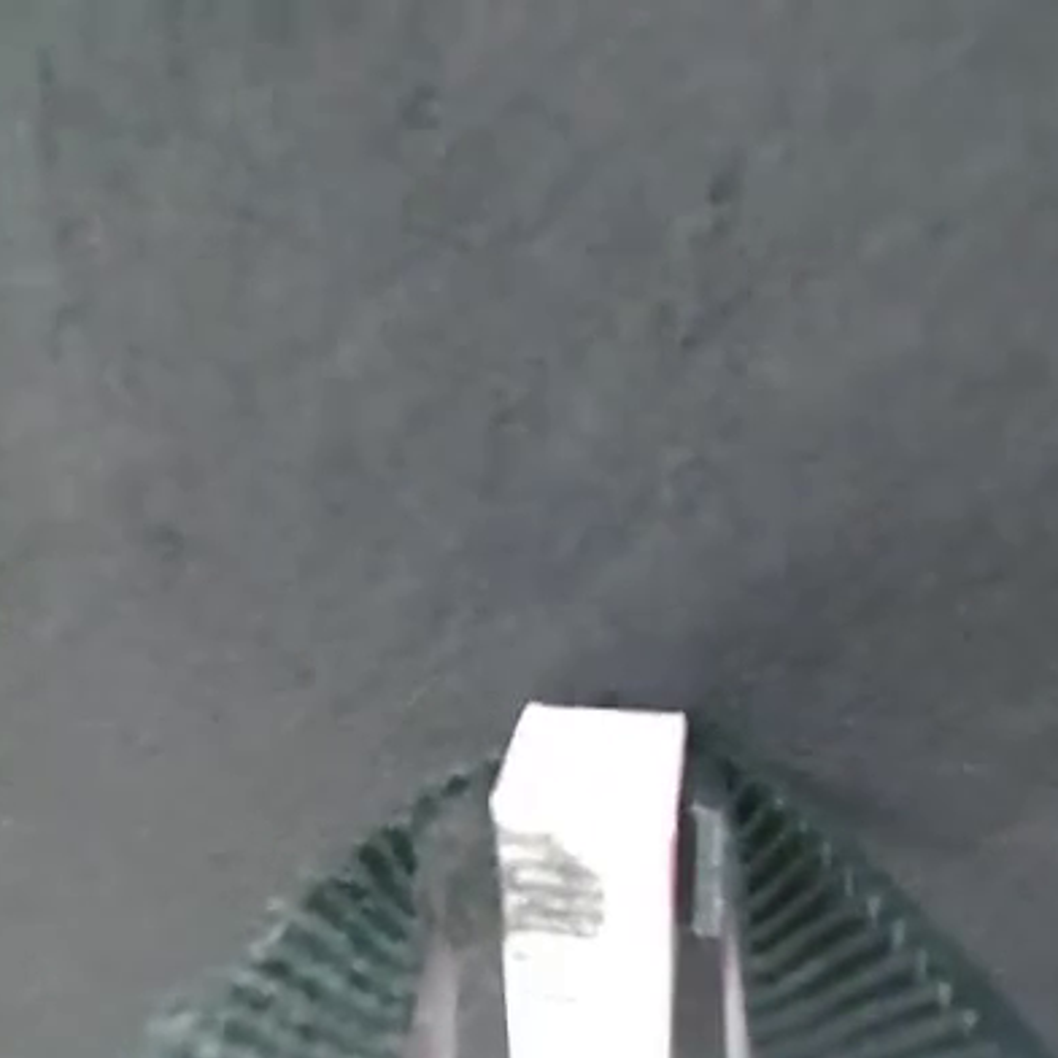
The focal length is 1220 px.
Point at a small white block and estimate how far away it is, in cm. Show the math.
Location: (589, 943)
Endpoints: (504, 958), (674, 965)
Size in pixels = √((674 − 504)² + (965 − 958)²) = 170 px
True size ≈ 1.8 cm
Distance = focal length × true size / size in pixels = 1220 × 1.8 / 170 = 12.9 cm
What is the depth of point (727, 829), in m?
0.115
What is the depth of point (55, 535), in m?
0.123
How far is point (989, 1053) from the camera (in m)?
0.089
